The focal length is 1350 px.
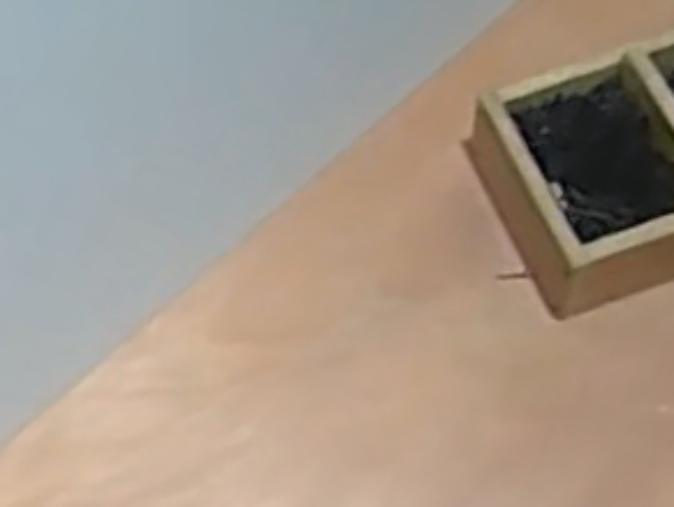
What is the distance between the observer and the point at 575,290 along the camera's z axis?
1337 millimetres

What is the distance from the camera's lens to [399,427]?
4.333ft

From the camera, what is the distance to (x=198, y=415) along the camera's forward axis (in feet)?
4.30

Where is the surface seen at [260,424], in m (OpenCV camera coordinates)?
(-0.074, 0.167, 1.310)

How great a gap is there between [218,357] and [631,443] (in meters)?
0.41

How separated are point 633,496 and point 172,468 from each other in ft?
1.44

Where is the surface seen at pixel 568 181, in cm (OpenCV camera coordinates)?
(23.4, -7.3, 136.7)

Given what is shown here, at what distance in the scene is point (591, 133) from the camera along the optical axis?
1370mm

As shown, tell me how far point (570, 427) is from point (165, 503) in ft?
1.31

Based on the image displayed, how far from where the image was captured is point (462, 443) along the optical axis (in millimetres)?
1314

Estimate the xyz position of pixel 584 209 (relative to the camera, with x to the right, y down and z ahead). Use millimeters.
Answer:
(242, -43, 1317)

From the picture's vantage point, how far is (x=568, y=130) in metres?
1.36

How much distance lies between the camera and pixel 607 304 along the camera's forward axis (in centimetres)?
136.5

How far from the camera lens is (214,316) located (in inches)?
52.79

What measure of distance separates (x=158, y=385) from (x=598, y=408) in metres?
0.43

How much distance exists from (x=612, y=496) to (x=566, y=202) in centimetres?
28.5

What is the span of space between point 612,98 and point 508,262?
0.20 meters

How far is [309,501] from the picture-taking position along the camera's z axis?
1.28m
